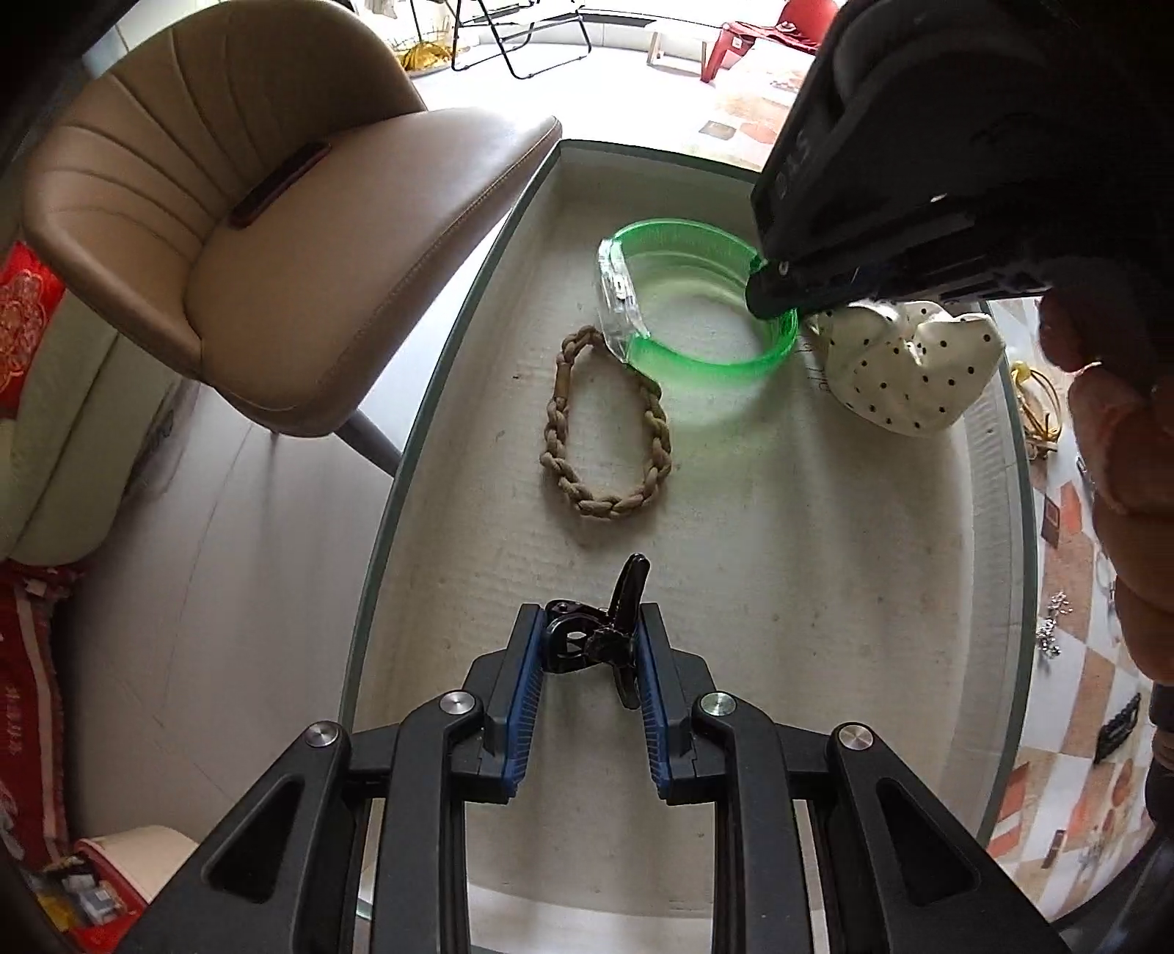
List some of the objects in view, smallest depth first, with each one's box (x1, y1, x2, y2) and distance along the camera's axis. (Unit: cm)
- white polka dot scrunchie: [809, 302, 1004, 436]; 12.5 cm
- white shallow box: [343, 141, 1035, 953]; 13.4 cm
- brown braided hair tie: [539, 326, 672, 519]; 13.6 cm

